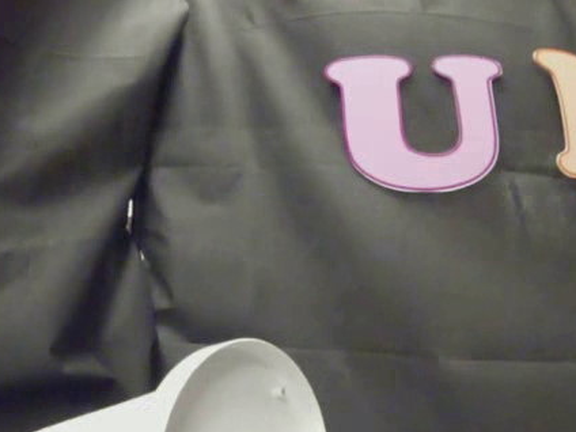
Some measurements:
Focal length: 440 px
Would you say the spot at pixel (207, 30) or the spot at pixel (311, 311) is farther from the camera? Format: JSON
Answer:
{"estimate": "spot at pixel (207, 30)"}
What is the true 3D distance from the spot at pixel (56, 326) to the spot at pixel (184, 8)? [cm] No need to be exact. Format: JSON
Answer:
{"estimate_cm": 80}
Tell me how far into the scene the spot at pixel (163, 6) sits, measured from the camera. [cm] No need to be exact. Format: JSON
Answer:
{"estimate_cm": 84}
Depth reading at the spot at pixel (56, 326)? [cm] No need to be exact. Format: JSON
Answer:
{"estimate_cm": 53}
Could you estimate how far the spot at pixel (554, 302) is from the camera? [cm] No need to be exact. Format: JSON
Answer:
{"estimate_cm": 66}
